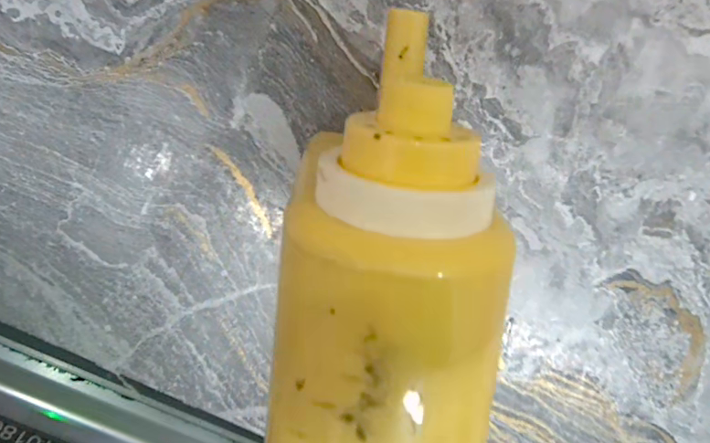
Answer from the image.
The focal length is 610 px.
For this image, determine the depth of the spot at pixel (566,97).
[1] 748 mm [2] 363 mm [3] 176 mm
3
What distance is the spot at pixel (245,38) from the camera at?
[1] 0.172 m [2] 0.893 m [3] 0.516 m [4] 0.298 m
1
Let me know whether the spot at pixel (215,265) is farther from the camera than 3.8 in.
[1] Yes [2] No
1
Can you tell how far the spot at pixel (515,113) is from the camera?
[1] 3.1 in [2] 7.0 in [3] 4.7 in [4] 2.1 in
2
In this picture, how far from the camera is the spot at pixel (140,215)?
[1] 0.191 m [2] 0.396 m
1
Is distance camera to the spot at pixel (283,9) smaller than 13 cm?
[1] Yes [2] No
2
